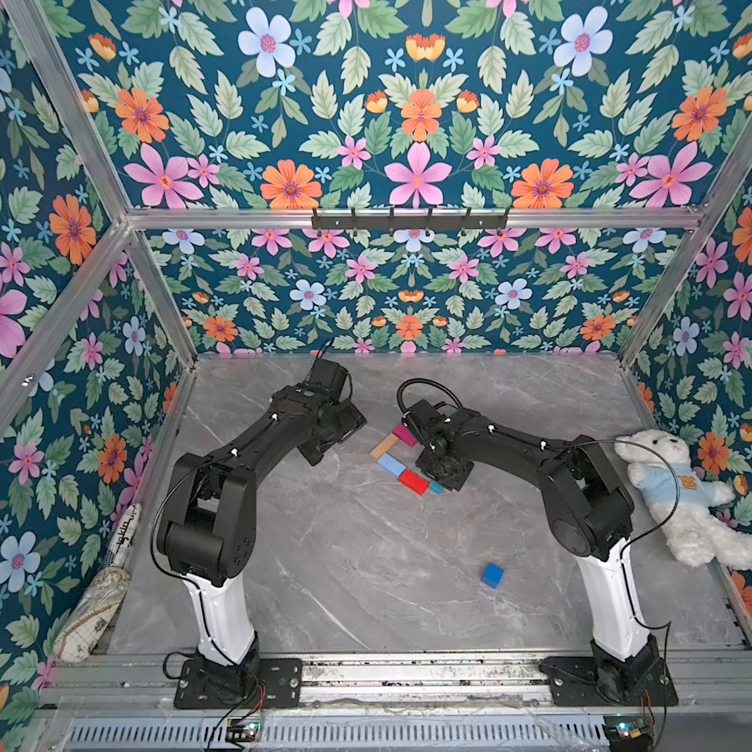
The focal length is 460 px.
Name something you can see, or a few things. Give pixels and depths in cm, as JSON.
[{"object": "natural wood block", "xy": [391, 441], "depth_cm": 104.8}, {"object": "magenta rectangular block", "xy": [401, 431], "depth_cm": 106.2}, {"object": "blue square block", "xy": [492, 576], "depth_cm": 85.9}, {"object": "aluminium front rail", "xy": [749, 681], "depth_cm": 76.4}, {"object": "black hook rail", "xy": [430, 221], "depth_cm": 93.9}, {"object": "rolled patterned cloth", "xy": [85, 630], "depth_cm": 77.9}]
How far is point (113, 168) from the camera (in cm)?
87.9
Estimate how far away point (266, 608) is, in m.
0.835
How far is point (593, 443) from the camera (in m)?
0.582
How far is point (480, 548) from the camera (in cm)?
90.8
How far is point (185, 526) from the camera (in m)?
0.513
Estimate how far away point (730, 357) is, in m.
0.908
